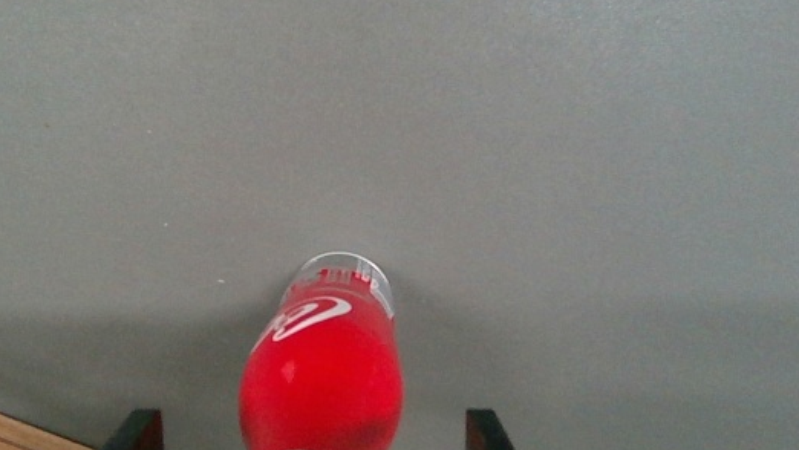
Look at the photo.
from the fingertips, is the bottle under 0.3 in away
No
